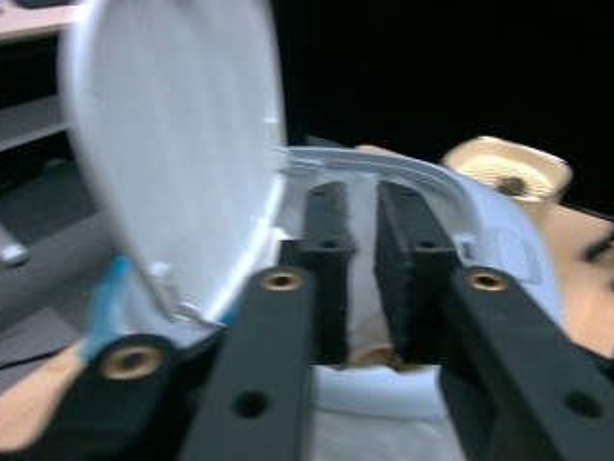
- Could you estimate how far the lid located at (175,145) is from the camera? Tell me briefly.
- That's 0.173 meters.
- What is the depth value of the spot at (27,275)? Tell me briefly.
- It's about 1.531 meters away.
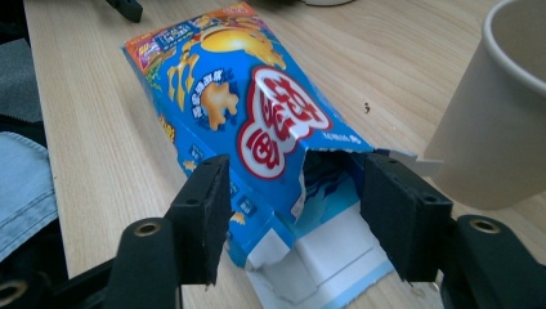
- Could you estimate how far the box located at (225,97) is from the camera? Tell me briefly.
- That's 0.126 meters.
- What is the depth value of the spot at (365,175)? Tell me briefly.
- It's about 0.095 meters away.
